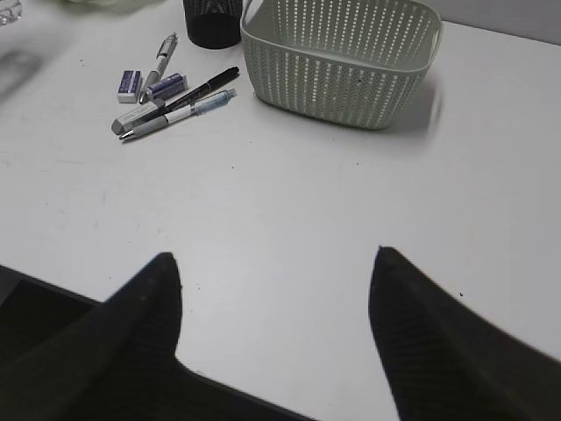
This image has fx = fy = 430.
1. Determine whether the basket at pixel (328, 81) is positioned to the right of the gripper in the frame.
Yes
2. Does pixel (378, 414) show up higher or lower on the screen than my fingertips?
Lower
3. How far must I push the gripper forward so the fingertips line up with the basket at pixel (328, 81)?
About 354 millimeters
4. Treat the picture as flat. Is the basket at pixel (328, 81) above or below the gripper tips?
Above
